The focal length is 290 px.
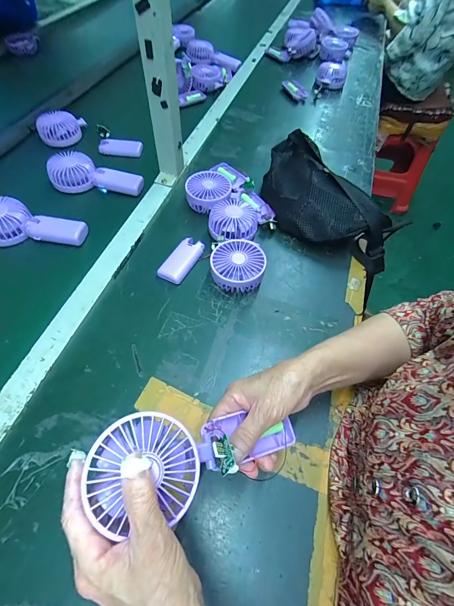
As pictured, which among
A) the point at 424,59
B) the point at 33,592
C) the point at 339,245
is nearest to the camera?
the point at 33,592

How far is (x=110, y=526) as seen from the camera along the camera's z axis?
20.7 centimetres

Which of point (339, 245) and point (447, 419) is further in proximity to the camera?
point (339, 245)

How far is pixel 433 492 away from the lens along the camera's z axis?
0.666 feet

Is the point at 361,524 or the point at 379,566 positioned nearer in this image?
the point at 379,566

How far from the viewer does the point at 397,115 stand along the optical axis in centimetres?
141.7

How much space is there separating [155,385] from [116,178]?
1.423 ft

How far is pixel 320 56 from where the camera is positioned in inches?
39.50

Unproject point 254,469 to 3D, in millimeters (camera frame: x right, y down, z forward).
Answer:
(26, 152, 265)

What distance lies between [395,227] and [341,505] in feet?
1.431

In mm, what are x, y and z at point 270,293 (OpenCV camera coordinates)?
(70, -15, 471)

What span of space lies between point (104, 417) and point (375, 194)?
73.47 inches

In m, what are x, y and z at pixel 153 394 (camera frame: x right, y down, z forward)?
(-0.097, 0.120, 0.381)

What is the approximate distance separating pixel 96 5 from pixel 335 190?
140.2 cm

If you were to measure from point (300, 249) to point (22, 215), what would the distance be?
49.2cm

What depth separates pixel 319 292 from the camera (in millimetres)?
478

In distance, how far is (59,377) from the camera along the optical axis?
1.278 feet

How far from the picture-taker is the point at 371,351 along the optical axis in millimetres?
324

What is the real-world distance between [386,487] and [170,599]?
177 mm

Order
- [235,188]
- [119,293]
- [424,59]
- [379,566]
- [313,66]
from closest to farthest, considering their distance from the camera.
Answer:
[379,566] → [119,293] → [235,188] → [313,66] → [424,59]

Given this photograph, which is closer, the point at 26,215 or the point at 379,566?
the point at 379,566

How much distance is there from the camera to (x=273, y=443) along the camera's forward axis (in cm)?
29.2

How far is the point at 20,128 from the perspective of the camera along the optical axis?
2.296 ft
